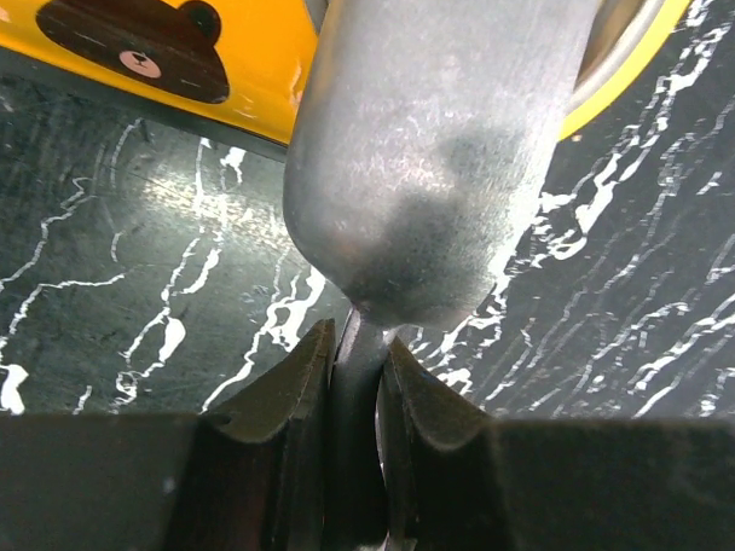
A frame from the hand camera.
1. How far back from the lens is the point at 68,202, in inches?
7.2 inches.
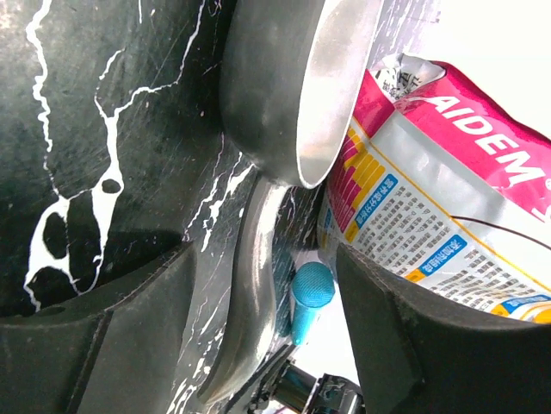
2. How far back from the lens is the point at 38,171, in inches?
3.0 inches.
